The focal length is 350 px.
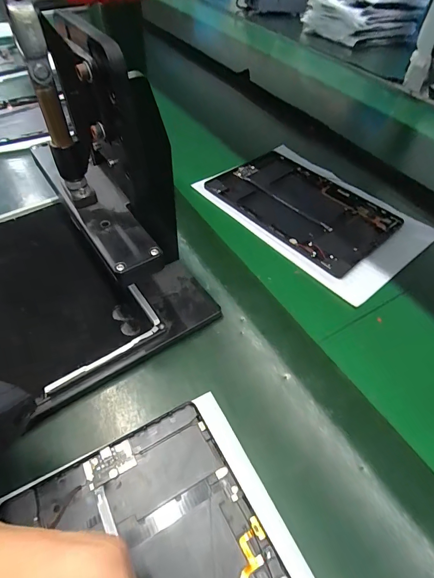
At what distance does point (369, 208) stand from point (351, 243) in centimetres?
8.9

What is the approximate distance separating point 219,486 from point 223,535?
30mm

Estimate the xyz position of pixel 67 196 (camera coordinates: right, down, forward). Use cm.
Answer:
(-13.1, -8.2, 30.6)

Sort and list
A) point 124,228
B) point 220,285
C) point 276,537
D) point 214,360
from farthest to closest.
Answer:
point 220,285, point 214,360, point 124,228, point 276,537

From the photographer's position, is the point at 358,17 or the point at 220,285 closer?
the point at 220,285

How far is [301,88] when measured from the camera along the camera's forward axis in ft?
3.971

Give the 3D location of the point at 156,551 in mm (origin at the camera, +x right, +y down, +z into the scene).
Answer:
(-40, 175, 231)

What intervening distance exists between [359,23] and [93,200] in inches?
43.84

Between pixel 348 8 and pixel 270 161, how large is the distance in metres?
0.834

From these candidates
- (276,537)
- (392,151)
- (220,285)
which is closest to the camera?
(276,537)

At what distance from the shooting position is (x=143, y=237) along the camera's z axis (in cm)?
29.4

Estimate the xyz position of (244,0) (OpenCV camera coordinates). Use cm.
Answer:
(10.3, -108.1, 130.2)

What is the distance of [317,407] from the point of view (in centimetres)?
29.8

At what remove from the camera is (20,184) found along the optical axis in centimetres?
49.9

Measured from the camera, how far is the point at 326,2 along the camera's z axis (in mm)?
1044

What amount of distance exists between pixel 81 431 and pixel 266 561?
0.166m

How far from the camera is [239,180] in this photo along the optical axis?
522mm

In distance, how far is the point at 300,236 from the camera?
44.1cm

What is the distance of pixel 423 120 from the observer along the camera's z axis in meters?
0.843

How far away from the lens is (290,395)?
1.002ft

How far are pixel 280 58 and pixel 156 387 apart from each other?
1397 millimetres

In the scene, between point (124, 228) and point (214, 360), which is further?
point (214, 360)
